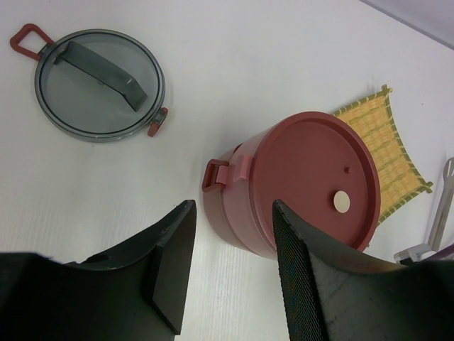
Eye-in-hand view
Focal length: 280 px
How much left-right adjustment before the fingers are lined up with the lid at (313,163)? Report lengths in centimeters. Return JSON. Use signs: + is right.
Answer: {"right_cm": 7.6}
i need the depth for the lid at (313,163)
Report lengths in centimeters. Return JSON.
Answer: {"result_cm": 26.1}
